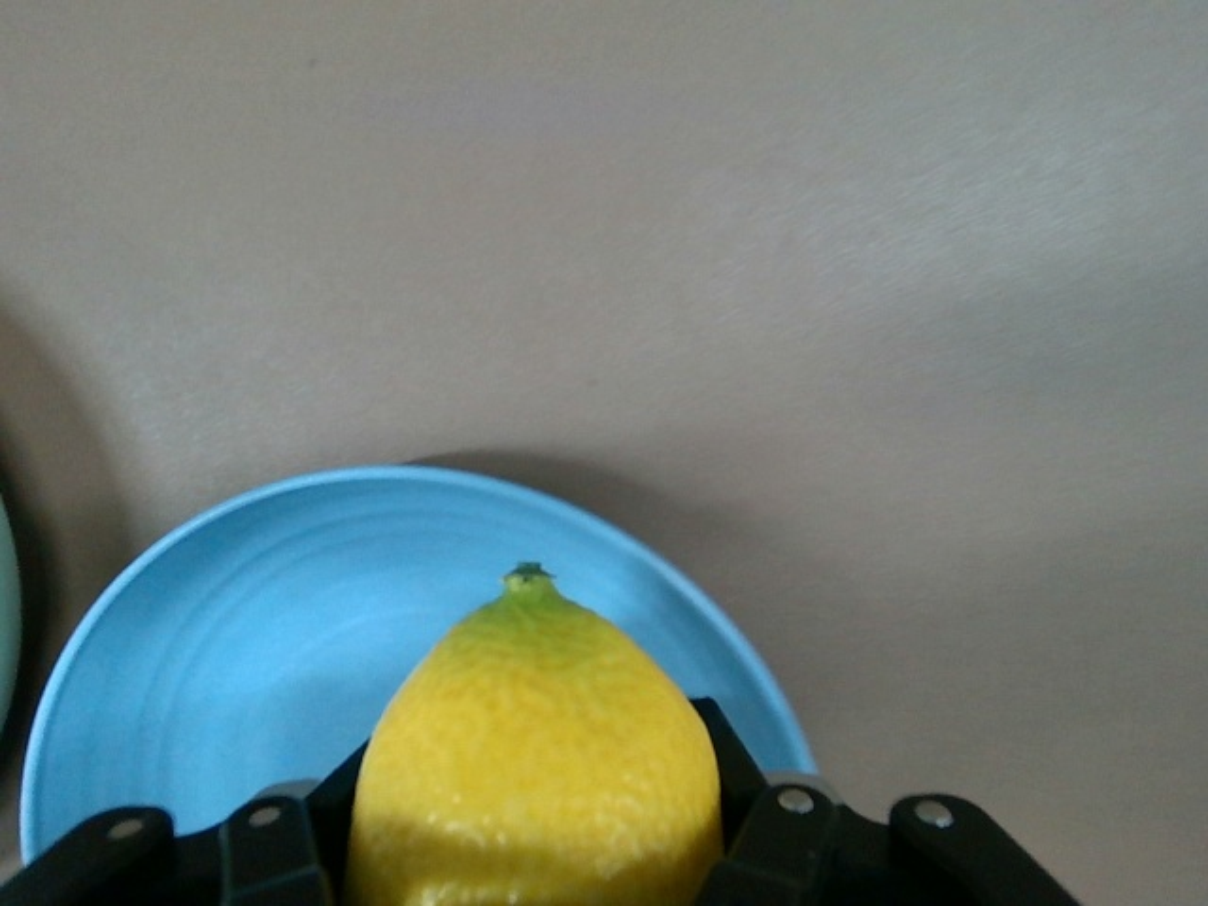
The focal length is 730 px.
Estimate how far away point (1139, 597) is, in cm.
17.8
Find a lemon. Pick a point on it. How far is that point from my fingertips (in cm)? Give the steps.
Where the fingertips would meet: pixel (560, 722), depth ≈ 16.4 cm
Lemon: pixel (538, 769), depth ≈ 9.7 cm
Ahead = object depth - fingertip depth = 9.7 - 16.4 = -6.7 cm
Right of the fingertips ≈ 0.2 cm
Down from the fingertips ≈ -1.8 cm
Distance = √(ahead² + right² + down²) = √((-6.7)² + 0.2² + (-1.8)²) = 6.9 cm
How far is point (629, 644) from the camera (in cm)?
12.1
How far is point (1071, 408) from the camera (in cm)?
17.4
